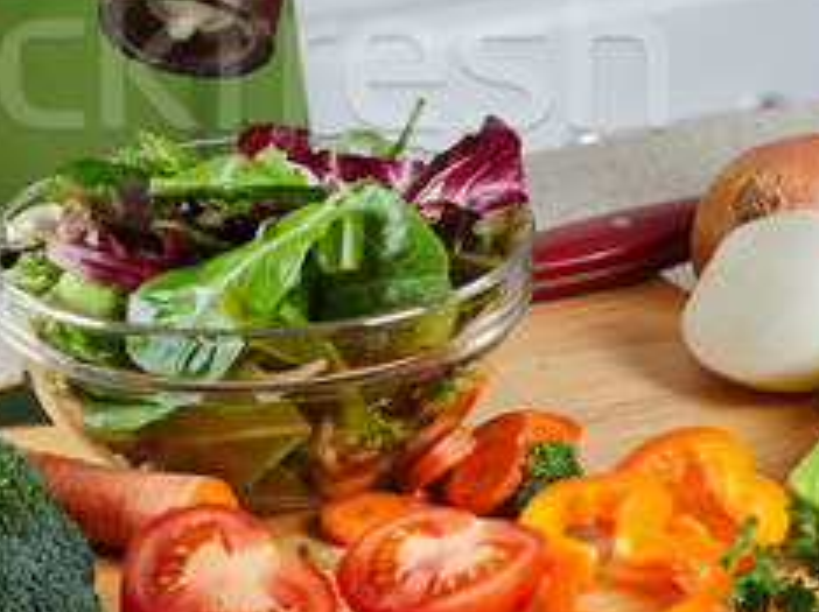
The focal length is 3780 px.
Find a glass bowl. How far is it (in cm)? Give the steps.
Position in the image: (281, 393)
Edges: (22, 365), (484, 372)
Size in pixels = √((484 - 22)² + (372 - 365)²) = 462 px
Real size ≈ 14.9 cm
Depth = focal length × real size / size in pixels = 3780 × 14.9 / 462 = 121.9 cm
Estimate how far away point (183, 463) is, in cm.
123.1
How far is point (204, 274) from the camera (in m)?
1.21
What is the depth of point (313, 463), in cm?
122.4
